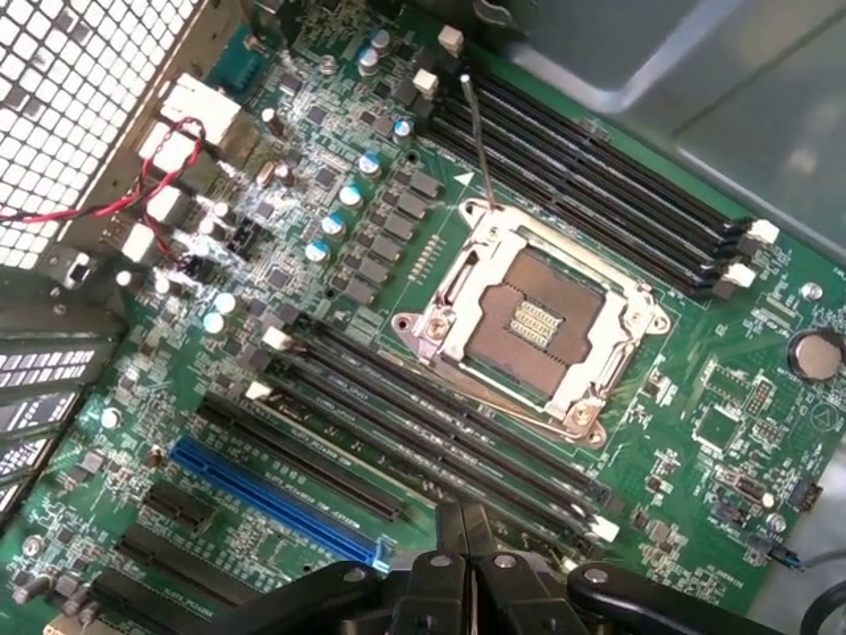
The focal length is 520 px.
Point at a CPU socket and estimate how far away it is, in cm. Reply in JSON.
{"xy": [533, 324], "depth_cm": 22.2}
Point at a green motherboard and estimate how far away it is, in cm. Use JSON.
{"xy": [706, 466], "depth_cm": 22.4}
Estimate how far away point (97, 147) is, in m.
0.17
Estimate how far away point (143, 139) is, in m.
0.19
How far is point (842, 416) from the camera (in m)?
0.23
